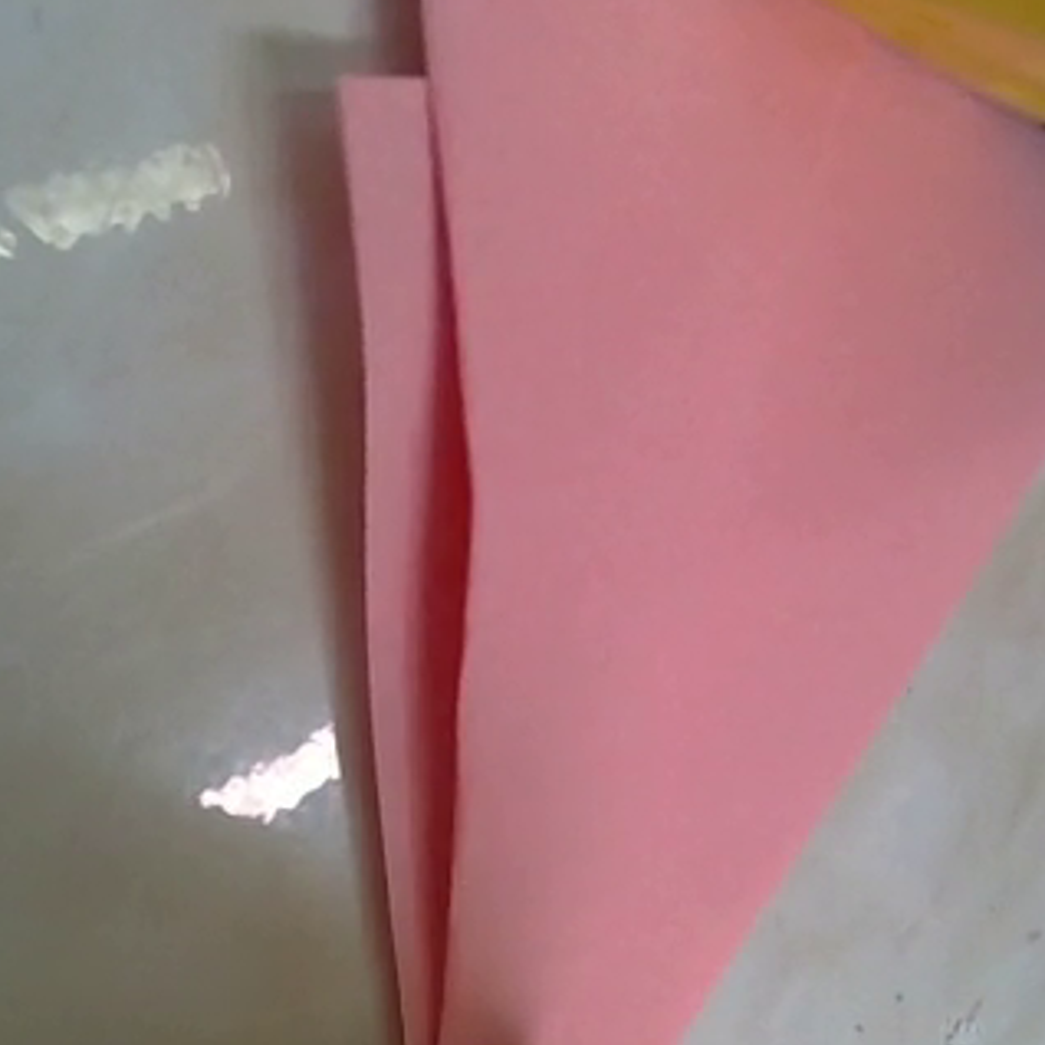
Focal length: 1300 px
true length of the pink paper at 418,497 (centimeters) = 6
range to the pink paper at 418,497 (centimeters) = 8
